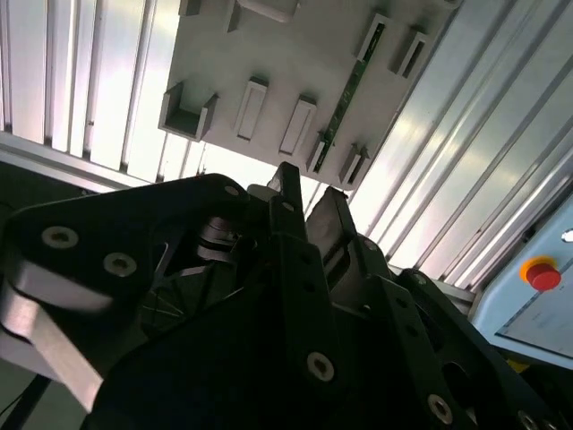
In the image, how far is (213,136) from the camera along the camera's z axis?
34.7cm

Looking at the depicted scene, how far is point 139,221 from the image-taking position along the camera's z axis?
0.279 ft

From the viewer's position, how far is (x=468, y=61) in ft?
1.018

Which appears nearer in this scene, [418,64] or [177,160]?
[418,64]

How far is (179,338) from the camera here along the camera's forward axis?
0.219ft

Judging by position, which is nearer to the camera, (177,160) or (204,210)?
(204,210)

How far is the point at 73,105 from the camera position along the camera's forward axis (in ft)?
1.132

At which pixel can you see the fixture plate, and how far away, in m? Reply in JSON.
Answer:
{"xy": [295, 54], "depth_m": 0.305}

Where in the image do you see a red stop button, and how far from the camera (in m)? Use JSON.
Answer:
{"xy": [543, 273], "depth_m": 0.367}

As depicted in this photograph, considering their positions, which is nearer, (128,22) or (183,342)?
(183,342)

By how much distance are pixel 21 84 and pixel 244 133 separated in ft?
0.719

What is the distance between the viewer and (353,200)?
1.278ft

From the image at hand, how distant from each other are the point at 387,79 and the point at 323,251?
235 millimetres

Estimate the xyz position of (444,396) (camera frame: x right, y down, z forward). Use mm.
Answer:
(32, 37, 70)

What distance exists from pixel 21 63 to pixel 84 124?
7.2cm

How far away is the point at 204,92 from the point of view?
325 millimetres

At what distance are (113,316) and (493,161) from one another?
0.387 meters

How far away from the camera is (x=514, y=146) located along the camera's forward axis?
0.349 meters

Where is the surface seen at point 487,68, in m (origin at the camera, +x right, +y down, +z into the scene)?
(0.180, -0.128, 0.313)
